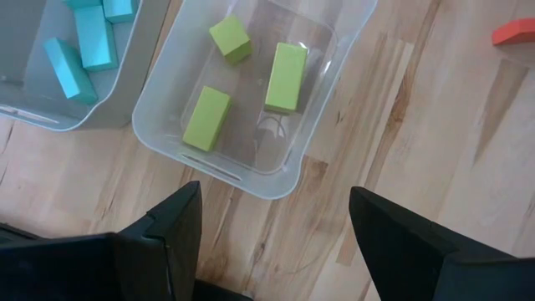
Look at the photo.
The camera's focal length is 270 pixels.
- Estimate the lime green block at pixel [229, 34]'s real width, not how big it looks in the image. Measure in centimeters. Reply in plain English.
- It measures about 2.9cm.
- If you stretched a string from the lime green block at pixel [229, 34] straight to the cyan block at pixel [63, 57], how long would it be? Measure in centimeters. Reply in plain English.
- Around 16.2cm.
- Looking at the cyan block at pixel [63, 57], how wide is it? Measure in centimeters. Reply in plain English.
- It measures about 2.6cm.
